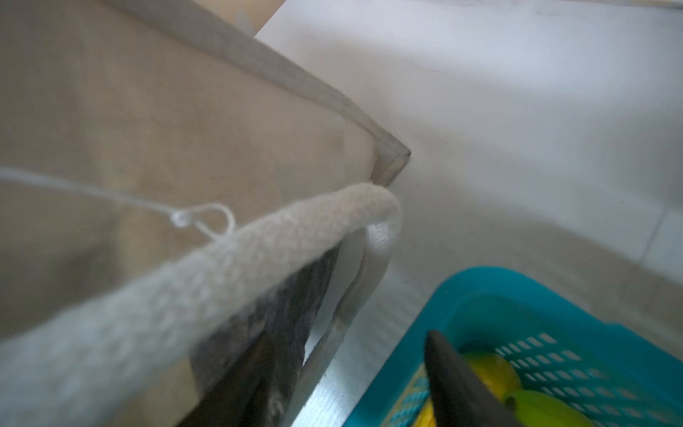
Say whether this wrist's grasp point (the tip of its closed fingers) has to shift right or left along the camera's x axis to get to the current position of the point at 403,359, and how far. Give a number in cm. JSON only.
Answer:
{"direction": "right", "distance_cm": 2.8}

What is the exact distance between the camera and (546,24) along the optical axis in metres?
0.303

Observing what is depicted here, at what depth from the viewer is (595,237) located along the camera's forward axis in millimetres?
203

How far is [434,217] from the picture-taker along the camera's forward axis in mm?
252

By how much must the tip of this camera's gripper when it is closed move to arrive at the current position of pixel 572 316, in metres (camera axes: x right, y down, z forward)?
(0.102, -0.004, 0.015)

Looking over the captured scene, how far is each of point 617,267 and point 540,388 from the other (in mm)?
116

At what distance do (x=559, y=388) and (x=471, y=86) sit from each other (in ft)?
0.955

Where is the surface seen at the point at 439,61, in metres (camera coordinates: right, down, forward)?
(0.124, -0.189, 0.332)

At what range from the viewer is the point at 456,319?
5.29 inches

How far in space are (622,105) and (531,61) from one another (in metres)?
0.102

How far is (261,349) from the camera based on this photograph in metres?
0.077

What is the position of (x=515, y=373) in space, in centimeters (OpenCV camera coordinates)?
(11.0, 10.4, 16.0)

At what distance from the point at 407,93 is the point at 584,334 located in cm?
29.8

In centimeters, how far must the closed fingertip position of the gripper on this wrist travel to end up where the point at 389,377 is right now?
4.4

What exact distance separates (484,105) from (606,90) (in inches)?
4.45

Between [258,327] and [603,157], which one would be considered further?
[603,157]

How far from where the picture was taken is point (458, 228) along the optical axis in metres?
0.240

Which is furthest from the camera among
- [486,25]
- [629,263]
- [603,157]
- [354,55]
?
[354,55]

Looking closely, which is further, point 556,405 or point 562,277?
point 562,277

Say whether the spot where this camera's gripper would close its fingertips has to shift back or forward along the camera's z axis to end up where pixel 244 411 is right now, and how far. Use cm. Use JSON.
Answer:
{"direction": "back", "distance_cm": 3.5}

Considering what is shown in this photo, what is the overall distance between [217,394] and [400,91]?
13.75 inches

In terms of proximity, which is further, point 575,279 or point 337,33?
point 337,33

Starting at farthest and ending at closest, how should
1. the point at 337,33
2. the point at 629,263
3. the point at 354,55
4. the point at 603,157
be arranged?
1. the point at 337,33
2. the point at 354,55
3. the point at 603,157
4. the point at 629,263

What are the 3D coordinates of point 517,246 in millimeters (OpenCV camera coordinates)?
(152, 33, 219)

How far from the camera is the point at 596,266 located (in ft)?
0.642

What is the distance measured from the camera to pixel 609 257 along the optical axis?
0.640 ft

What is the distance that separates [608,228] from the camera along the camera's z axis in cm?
20.3
